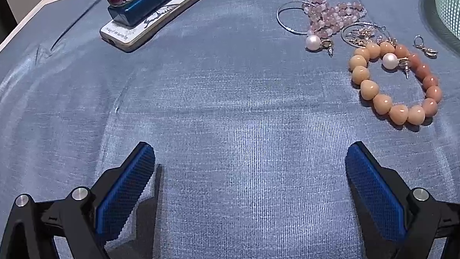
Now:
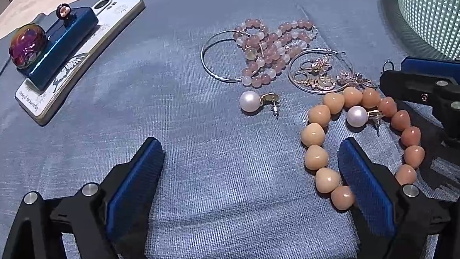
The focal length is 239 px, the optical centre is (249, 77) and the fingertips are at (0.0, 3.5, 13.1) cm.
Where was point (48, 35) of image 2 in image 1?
out of view
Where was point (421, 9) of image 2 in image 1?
[453, 7]
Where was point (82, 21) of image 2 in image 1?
out of view
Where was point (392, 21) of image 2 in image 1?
[429, 16]
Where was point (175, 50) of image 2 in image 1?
[255, 9]
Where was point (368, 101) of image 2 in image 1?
[399, 53]
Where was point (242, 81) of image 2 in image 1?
[306, 34]
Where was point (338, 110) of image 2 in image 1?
[375, 55]
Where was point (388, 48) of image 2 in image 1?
[421, 30]
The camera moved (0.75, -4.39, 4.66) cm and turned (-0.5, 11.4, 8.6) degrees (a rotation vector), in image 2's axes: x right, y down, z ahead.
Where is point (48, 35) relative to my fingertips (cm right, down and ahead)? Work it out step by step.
Same point in image 1: out of view, so can't triangulate
Estimated depth ~ 16.2 cm
Right of the camera ~ -18.8 cm
Down from the camera ~ -3.9 cm
Offset = (right, down, depth) - fingertips = (-18.8, -3.9, 16.2) - (0.0, 3.5, 13.1) = (-18.8, -7.4, 3.1) cm
Is that point where the fingertips would close? no
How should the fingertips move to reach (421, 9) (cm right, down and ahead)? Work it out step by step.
Same point in image 1: (453, 7)
Lens distortion: too large to triangulate
Estimated depth ~ 15.5 cm
Right of the camera ~ 14.5 cm
Down from the camera ~ -5.6 cm
Offset = (right, down, depth) - fingertips = (14.5, -5.6, 15.5) - (0.0, 3.5, 13.1) = (14.5, -9.1, 2.4) cm
Is that point where the fingertips would close? no
